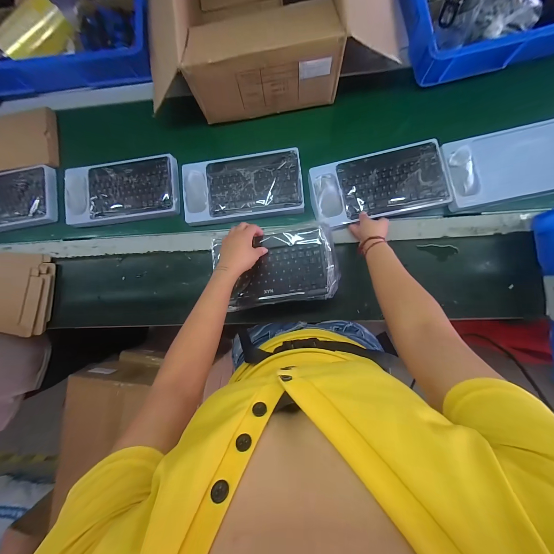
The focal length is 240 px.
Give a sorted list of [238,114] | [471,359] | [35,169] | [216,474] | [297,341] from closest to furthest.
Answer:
[216,474] < [471,359] < [297,341] < [238,114] < [35,169]

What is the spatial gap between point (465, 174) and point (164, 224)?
79.8cm

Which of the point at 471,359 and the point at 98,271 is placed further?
the point at 98,271

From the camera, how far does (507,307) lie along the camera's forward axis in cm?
57.9

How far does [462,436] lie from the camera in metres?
0.156

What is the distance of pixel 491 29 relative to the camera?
53.3 centimetres

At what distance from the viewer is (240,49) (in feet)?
1.700

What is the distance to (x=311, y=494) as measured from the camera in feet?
0.486

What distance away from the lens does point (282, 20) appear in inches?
22.26

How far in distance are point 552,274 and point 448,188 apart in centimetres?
29.4

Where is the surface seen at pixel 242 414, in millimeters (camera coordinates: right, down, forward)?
(-28, 112, 195)

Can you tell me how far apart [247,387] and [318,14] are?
782 mm

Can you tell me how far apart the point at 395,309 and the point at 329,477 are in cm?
27.6

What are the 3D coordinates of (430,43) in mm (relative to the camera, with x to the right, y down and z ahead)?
(354, -541, 552)

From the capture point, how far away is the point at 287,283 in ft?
1.736

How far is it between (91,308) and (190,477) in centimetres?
71.2

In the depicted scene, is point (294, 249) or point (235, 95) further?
point (235, 95)

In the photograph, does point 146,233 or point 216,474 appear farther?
point 146,233

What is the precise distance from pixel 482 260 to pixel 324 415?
636 mm

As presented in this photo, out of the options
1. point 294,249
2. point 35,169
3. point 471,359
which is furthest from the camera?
point 35,169

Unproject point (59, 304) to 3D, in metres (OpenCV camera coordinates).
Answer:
(-0.659, 0.082, 0.723)

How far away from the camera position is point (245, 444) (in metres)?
0.177

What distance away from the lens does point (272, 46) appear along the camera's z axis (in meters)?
0.511
